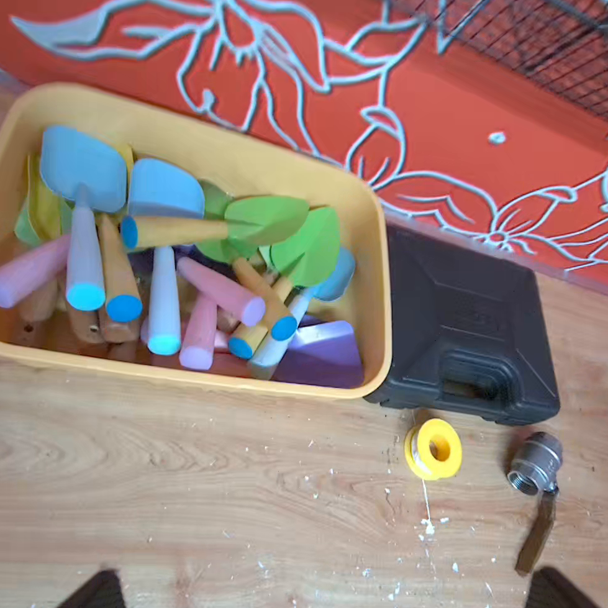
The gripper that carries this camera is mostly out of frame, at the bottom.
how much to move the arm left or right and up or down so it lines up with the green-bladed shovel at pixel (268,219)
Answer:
That's 5.9 cm to the left and 0.2 cm up.
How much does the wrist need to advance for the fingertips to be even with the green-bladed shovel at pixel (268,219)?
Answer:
Close to 41.7 cm.
